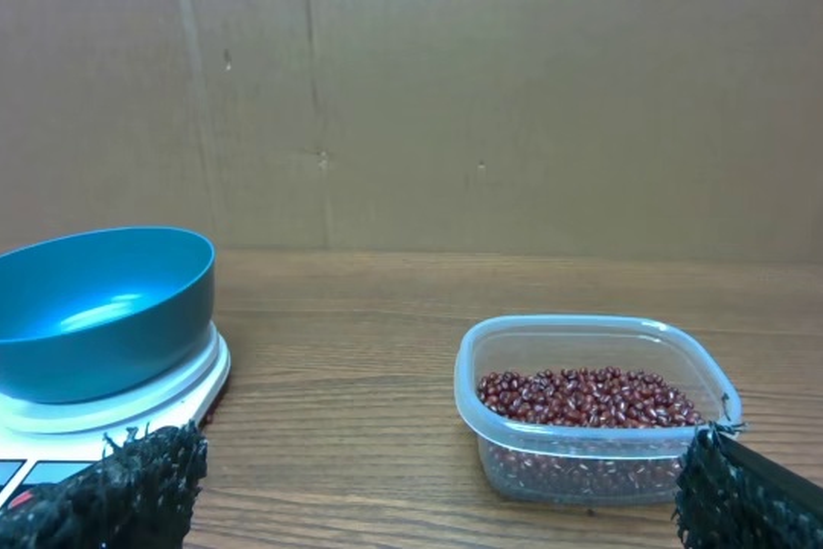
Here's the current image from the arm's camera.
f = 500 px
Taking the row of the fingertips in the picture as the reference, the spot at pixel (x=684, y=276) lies above it.
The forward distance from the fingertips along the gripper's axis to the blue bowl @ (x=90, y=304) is 28.2 centimetres.
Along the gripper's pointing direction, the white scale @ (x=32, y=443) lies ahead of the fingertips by 16.1 centimetres.
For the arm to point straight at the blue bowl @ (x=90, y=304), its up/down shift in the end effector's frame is 12.0 centimetres down.
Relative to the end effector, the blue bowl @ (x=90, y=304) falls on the left.
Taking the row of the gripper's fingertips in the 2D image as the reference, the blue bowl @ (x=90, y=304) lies above it.
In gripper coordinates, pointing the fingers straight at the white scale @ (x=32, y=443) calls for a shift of 26.0 centimetres to the left and 15.3 centimetres down.
